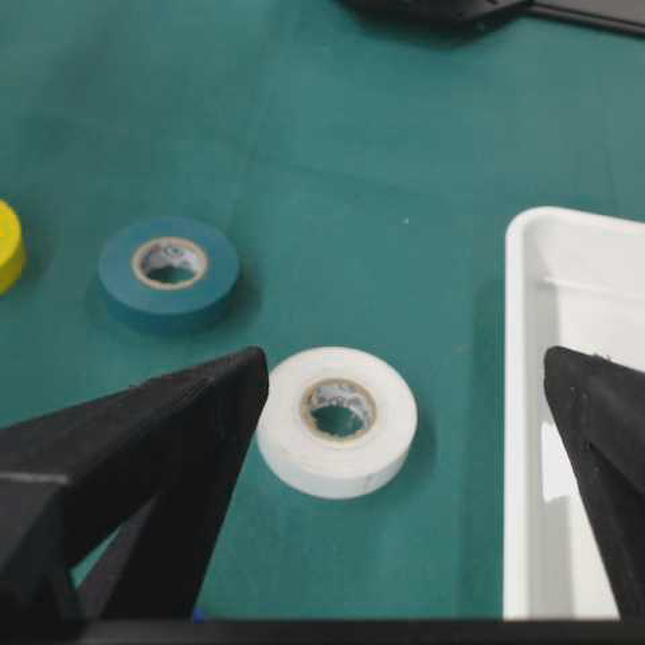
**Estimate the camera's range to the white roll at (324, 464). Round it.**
0.39m

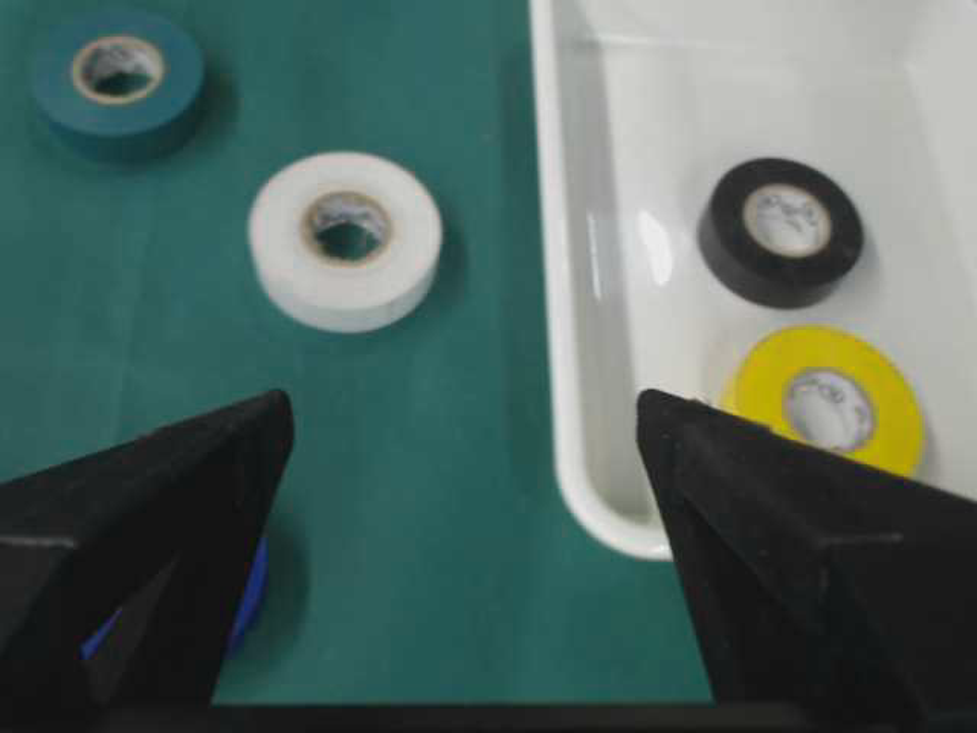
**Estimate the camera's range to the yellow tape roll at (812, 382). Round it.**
0.39m

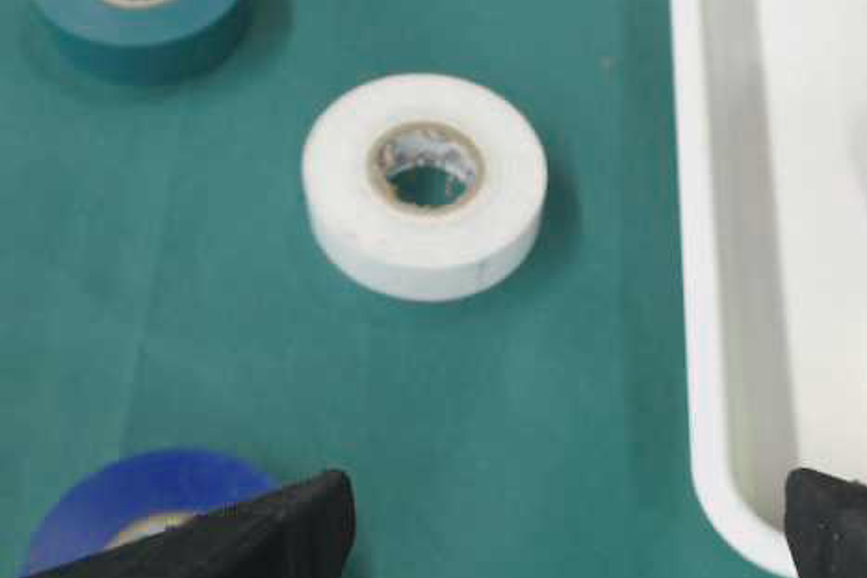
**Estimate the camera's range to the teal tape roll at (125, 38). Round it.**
0.38m

